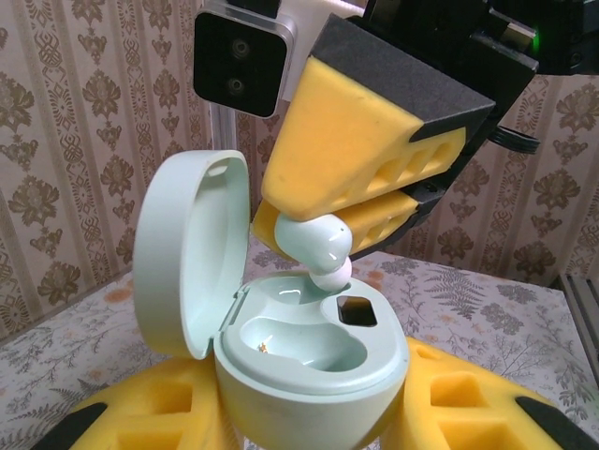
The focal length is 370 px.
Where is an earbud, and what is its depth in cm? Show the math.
Pixel: (319, 243)
Endpoints: (284, 252), (348, 253)
Size in pixels = √((348 - 284)² + (253 - 252)²) = 64 px
Physical size ≈ 1.7 cm
Depth = focal length · physical size / size in pixels = 370 · 1.7 / 64 = 9.8 cm
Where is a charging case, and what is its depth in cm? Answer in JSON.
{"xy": [271, 337], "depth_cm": 8.4}
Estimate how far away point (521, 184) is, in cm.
64.0
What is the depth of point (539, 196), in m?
0.635
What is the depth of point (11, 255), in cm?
50.1
